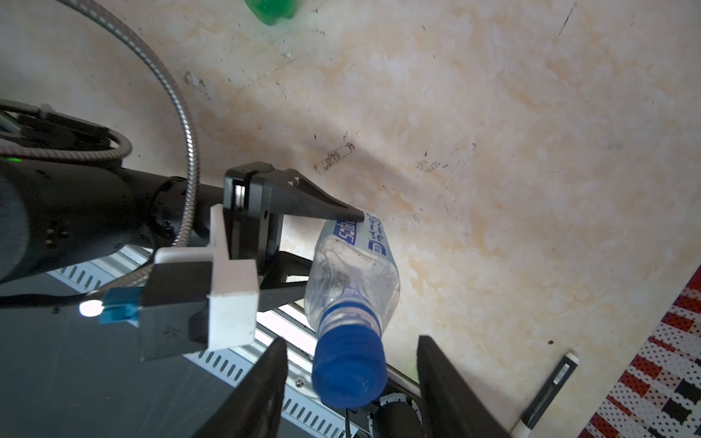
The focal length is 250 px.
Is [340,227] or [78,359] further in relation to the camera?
[78,359]

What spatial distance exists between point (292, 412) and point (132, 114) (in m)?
0.415

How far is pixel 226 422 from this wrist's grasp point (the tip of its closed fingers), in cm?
4.8

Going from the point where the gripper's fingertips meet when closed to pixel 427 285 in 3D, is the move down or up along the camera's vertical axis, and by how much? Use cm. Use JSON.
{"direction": "down", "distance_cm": 3.8}

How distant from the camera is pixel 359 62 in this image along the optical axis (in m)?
0.308

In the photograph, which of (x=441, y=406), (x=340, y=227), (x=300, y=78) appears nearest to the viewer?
(x=441, y=406)

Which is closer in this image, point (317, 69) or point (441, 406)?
point (441, 406)

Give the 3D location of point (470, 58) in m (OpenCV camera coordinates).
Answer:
(0.150, -0.187, 0.314)

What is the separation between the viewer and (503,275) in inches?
13.24

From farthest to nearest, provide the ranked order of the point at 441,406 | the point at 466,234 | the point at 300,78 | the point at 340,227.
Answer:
the point at 466,234 → the point at 300,78 → the point at 340,227 → the point at 441,406

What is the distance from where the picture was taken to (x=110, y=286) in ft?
0.382

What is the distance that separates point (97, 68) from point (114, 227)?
10.83 inches

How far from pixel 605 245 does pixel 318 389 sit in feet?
1.440

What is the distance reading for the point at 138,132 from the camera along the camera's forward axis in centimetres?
30.2

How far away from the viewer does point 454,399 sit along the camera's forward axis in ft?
0.214

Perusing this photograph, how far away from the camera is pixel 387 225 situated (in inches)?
12.75

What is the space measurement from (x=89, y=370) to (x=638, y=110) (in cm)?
79.5

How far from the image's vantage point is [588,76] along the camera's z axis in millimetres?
322

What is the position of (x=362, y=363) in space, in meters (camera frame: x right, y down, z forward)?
(0.004, 0.053, 0.095)

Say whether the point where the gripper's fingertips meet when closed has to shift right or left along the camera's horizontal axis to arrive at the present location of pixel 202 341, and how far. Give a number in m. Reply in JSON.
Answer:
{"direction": "left", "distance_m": 0.068}

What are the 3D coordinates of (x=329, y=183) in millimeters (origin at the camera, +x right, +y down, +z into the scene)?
(-30, -38, 316)

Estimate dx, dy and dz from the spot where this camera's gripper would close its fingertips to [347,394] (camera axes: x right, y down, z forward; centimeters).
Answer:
(-0.3, 1.4, 0.0)

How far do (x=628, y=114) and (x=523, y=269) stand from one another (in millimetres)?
239

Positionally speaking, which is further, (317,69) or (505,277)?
(505,277)

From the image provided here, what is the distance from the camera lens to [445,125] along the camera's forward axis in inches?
12.54

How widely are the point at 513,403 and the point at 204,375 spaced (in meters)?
0.432

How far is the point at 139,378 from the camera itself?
0.324 meters
